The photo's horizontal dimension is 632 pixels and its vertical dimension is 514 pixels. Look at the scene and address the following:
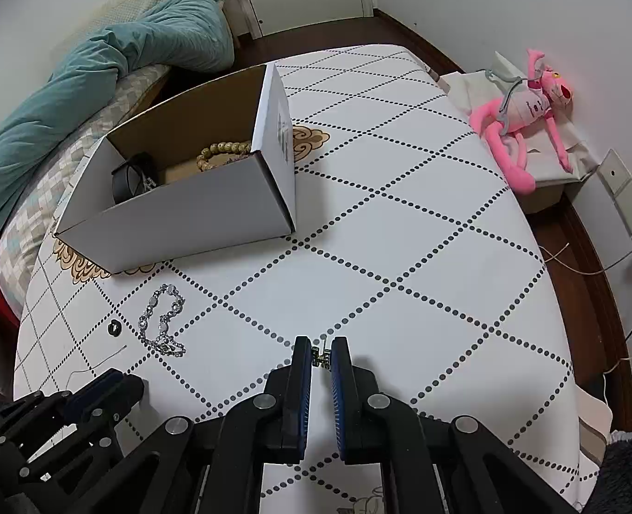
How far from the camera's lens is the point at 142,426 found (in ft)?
0.46

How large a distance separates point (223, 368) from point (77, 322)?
17.7cm

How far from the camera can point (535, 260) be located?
0.462ft

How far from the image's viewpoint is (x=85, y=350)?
17.7cm

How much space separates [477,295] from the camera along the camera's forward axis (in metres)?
0.14

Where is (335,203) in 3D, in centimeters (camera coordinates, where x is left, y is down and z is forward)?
(-1.3, -3.7, 19.2)

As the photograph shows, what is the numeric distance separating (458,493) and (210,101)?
0.900 feet

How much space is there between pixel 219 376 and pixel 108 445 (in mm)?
80

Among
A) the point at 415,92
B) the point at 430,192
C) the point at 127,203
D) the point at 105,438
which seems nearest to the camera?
the point at 105,438

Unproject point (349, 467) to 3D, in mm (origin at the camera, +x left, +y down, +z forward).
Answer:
(-16, 105, 114)

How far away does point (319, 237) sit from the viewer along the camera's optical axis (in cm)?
18.1

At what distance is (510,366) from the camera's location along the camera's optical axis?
11.9 cm

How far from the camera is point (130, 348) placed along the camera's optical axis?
6.69 inches

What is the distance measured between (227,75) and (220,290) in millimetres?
166

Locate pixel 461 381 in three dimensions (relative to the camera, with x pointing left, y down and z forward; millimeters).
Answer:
(-75, 63, 123)

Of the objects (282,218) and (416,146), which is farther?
(416,146)

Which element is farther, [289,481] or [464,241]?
[464,241]

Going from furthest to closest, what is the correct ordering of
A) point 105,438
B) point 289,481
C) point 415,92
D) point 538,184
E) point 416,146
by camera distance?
point 538,184 > point 415,92 > point 416,146 > point 289,481 > point 105,438

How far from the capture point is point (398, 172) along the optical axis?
19.4 centimetres

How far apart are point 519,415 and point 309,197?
0.630 ft

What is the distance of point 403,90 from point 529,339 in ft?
0.82

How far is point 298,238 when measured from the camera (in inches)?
7.23

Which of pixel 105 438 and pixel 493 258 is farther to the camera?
pixel 493 258
